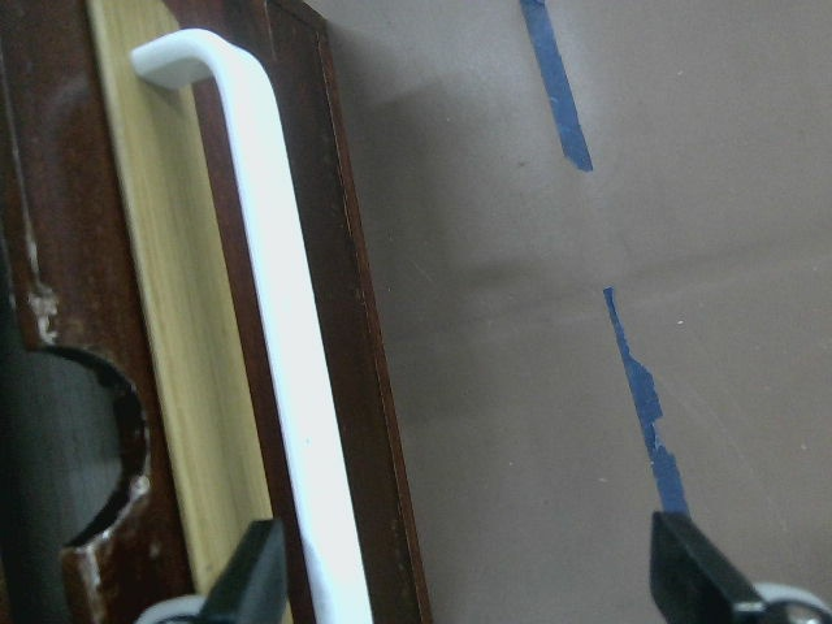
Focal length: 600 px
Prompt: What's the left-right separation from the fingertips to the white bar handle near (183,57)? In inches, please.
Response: 2.7 to the left

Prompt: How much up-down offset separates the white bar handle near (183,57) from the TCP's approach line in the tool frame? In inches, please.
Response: 4.8 up

